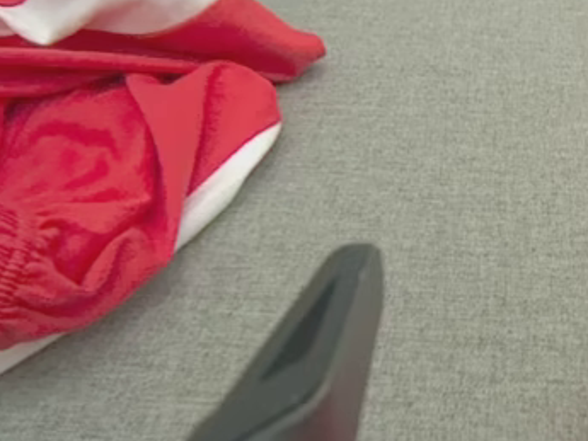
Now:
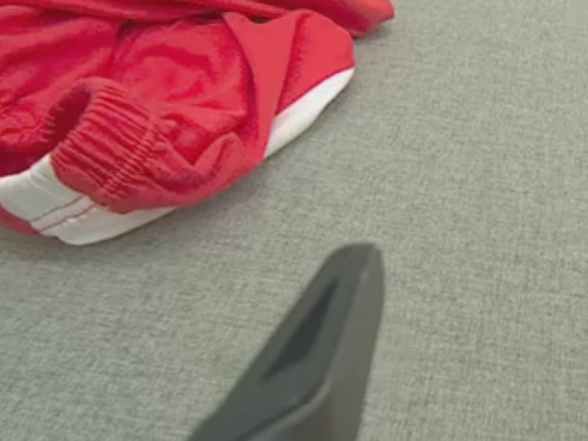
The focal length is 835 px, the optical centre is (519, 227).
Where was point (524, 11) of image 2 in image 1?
[473, 27]
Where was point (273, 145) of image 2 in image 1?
[186, 233]
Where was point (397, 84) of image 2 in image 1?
[334, 134]
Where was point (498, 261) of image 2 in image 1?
[459, 347]
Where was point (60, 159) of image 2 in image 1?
out of view
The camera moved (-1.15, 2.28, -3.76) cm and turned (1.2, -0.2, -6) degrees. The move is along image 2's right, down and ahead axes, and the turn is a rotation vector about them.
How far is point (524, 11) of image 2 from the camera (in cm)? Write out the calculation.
Same point in image 1: (473, 27)
Lens distortion: small
Without the rotation = (473, 27) rotated by (-1.2, 0.2, 6) degrees = (496, 42)
Disparity in y = 42 − 11 = 31 px
Pixels from centre = 42 − 227 = -185 px
Depth = (focal length × move down − pixels from centre × move ahead) ÷ disparity = (835 × 2.28 − (-185) × (-3.76)) ÷ 31 = (1903.8 − 695.6) ÷ 31 = 1208.2 ÷ 31 = 39.0 cm
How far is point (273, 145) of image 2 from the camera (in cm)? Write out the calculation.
Same point in image 1: (186, 233)
Lens distortion: small
Without the rotation = (186, 233) rotated by (-1.2, 0.2, 6) degrees = (190, 216)
Disparity in x = 190 − 273 = -83 px
Pixels from centre = 190 − 519 = -329 px
Depth = (focal length × move right − pixels from centre × move ahead) ÷ disparity = (835 × (-1.15) − (-329) × (-3.76)) ÷ (-83) = (-960.25 − 1237.04) ÷ (-83) = -2197.29 ÷ (-83) = 26.5 cm
